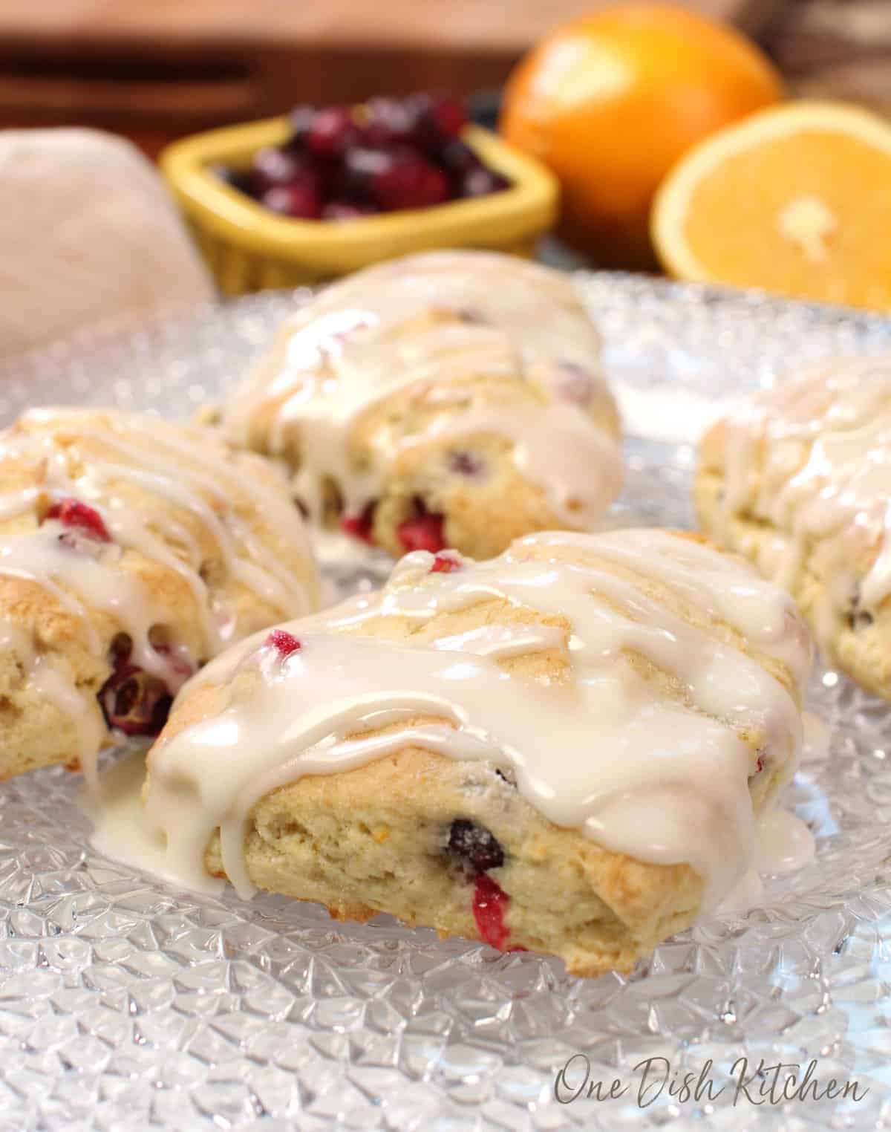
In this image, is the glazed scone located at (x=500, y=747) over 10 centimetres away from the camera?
yep
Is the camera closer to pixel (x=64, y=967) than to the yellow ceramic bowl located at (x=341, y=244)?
yep
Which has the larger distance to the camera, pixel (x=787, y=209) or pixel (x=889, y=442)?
pixel (x=787, y=209)
